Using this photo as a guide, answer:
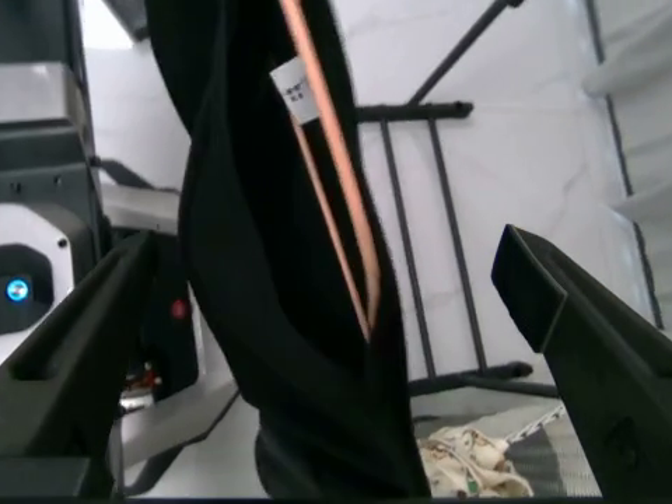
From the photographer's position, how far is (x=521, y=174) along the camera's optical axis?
133.7 centimetres

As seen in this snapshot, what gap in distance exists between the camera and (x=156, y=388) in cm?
85.3

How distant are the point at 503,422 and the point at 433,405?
14.82 inches

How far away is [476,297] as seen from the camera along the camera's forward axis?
4.021 feet

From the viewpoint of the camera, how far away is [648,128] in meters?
1.36

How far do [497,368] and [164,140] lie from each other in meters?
1.00

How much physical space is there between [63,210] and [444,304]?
3.238 feet

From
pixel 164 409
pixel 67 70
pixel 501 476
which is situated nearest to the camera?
pixel 67 70

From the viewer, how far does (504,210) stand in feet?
4.26

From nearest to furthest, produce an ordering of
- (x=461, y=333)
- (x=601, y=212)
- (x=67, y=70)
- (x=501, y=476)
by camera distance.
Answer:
1. (x=67, y=70)
2. (x=501, y=476)
3. (x=461, y=333)
4. (x=601, y=212)

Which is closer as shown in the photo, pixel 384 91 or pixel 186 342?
pixel 186 342

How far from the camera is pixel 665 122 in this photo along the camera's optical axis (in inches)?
51.75

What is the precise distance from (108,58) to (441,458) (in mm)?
1123

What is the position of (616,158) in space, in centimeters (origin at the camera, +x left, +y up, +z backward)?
(-83.3, 27.9, -143.3)

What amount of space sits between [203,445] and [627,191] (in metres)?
1.37

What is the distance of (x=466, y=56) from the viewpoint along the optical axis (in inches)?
53.68

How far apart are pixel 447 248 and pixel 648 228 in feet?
2.00

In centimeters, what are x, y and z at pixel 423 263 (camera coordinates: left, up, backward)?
(-22.1, -3.1, -120.2)

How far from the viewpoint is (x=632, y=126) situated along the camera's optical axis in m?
1.40

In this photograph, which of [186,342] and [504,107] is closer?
[186,342]

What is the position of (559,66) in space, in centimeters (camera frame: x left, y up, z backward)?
(-67.5, 56.6, -144.4)

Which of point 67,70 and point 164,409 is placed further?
point 164,409

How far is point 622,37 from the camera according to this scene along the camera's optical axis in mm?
1415
